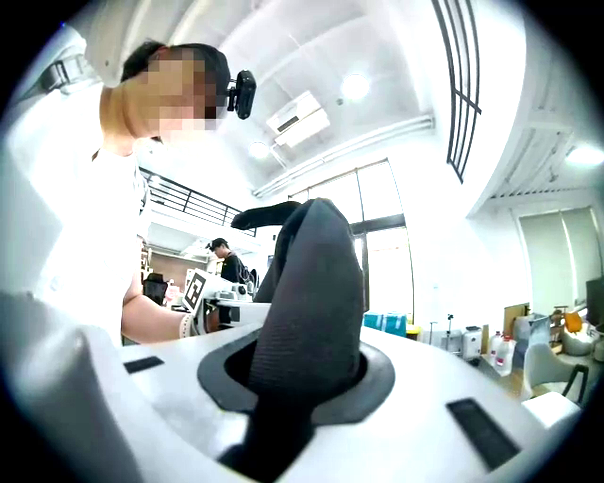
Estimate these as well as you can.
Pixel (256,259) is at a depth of 4.51 m.
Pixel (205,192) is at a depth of 3.47 m.
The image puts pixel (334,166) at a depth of 3.45 m.
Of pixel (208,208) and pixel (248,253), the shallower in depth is pixel (208,208).
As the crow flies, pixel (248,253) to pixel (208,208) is 2.03 m.
